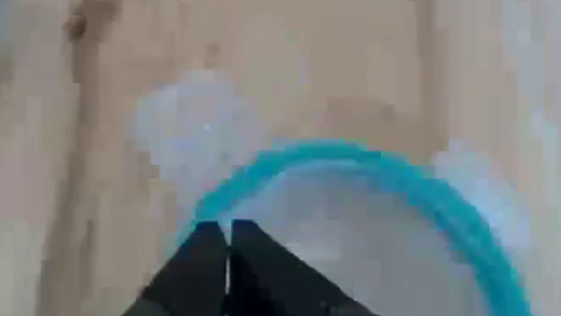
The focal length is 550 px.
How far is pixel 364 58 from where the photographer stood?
0.215 m

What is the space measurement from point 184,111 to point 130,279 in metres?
0.059

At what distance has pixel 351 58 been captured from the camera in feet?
0.699

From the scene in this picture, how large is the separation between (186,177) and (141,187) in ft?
0.048

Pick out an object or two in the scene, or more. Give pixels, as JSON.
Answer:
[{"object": "teal-rimmed bowl", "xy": [449, 220]}]

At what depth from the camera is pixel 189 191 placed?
171 millimetres

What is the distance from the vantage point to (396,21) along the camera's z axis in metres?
0.229

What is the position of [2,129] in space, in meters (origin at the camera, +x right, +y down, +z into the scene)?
(-0.086, -0.009, 0.159)

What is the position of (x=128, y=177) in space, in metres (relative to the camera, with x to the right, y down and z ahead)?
(-0.047, 0.006, 0.166)

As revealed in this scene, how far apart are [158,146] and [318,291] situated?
0.358 feet

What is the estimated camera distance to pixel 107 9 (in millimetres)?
190

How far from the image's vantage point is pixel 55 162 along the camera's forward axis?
6.32 inches

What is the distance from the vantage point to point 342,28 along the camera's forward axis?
0.219 m

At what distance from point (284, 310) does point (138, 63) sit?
134 mm

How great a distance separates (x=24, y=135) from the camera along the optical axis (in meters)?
0.161
